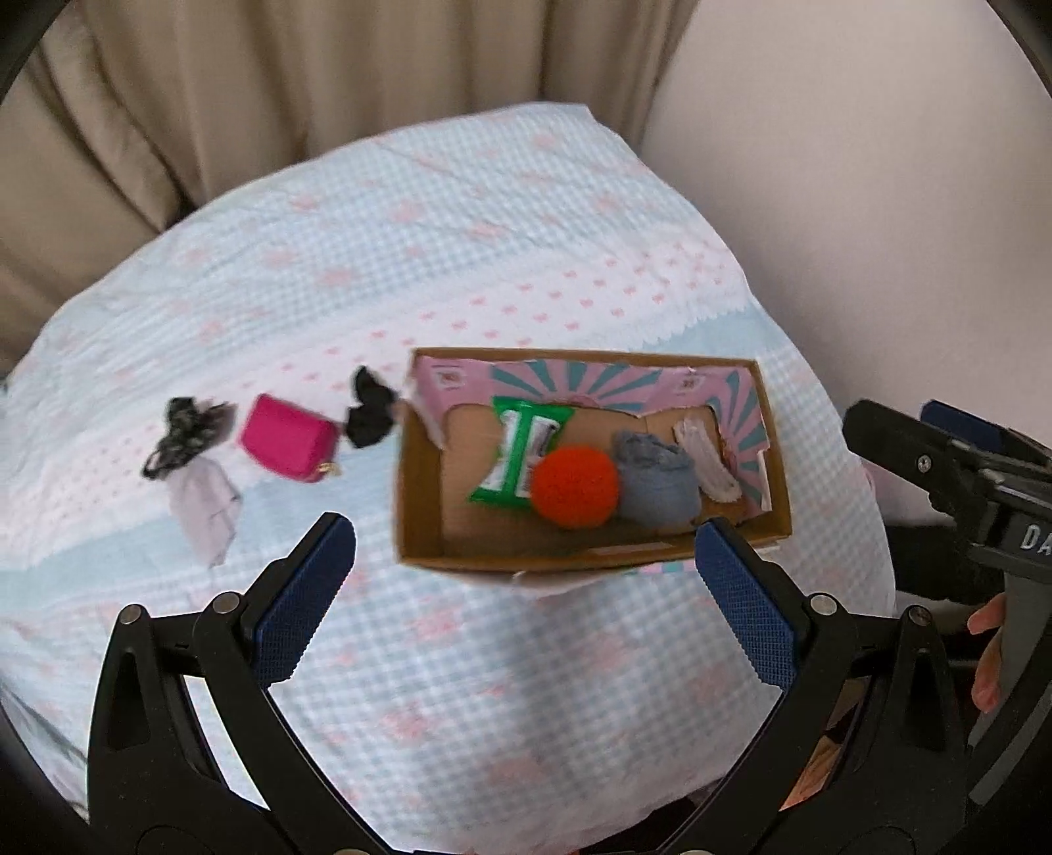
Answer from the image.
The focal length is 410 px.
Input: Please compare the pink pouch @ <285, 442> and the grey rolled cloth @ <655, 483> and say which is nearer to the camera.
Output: the grey rolled cloth
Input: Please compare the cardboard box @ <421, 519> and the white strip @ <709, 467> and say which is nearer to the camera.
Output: the cardboard box
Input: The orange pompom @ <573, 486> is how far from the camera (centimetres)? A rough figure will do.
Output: 32cm
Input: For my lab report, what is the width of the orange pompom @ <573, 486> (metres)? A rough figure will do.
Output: 0.07m
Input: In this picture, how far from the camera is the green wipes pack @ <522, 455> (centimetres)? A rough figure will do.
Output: 35cm
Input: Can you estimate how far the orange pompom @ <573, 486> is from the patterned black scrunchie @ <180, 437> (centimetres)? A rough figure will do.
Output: 43cm
